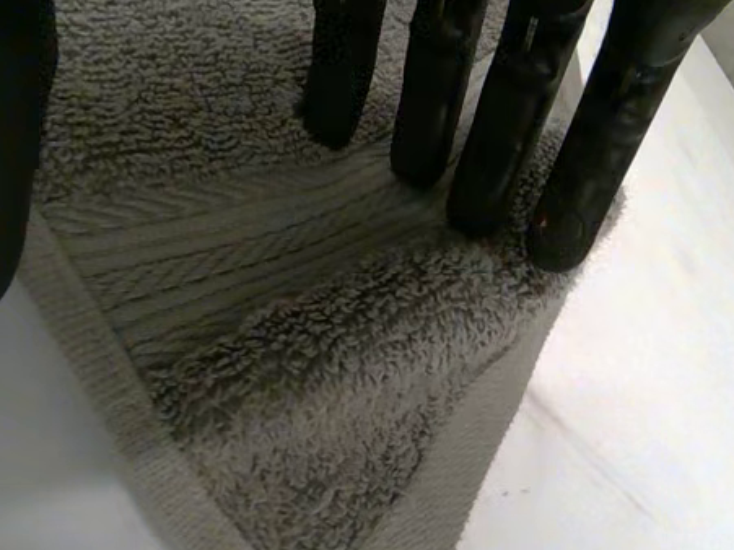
Looking through the camera, the surface at (200,513) is about 10 centimeters away.
Out of the surface at (596,524) and the surface at (168,321), the one further from the camera is the surface at (596,524).
Looking through the camera, the surface at (233,534) is about 11 centimeters away.
The depth of the surface at (288,549) is 11 centimeters.
The depth of the surface at (329,492) is 12 centimeters.
